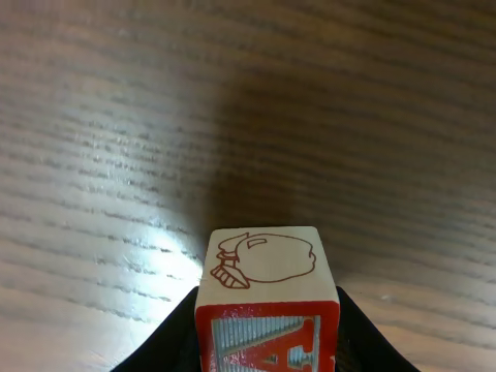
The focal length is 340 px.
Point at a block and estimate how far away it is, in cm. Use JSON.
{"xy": [268, 308], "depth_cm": 6.9}
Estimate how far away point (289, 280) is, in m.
0.07
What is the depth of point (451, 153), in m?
0.09
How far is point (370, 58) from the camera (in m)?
0.08
